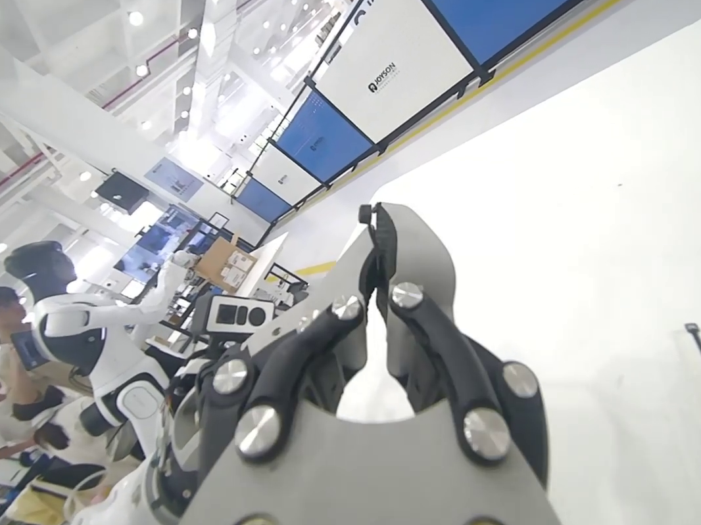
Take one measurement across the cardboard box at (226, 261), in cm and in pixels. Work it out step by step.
True size ≈ 21.5 cm
Edges: (212, 283), (237, 247)
Size in the image = sqrt((237 - 212)^2 + (283 - 247)^2) = 44 px
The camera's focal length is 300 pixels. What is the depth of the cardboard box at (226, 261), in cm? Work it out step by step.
Distance from the camera = focal length * true size / size in the image = 300 * 21.5 / 44 = 146.6 cm
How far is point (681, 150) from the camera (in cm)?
25.7
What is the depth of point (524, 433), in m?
0.059
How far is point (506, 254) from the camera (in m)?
0.335
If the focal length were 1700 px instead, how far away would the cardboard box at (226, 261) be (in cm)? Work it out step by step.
Distance from the camera = focal length * true size / size in the image = 1700 * 21.5 / 44 = 830.7 cm
